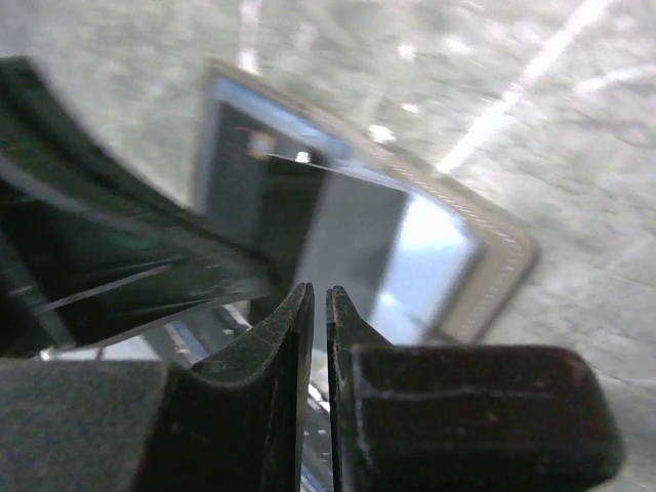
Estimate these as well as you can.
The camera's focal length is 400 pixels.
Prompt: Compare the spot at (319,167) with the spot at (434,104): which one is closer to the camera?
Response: spot at (434,104)

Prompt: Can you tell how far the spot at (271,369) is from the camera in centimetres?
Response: 7.3

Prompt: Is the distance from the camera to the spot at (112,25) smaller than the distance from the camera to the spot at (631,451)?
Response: Nope

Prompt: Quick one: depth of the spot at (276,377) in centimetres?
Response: 6.9

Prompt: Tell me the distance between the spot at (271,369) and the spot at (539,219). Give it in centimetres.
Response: 9.1

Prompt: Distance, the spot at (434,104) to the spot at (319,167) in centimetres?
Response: 4.8

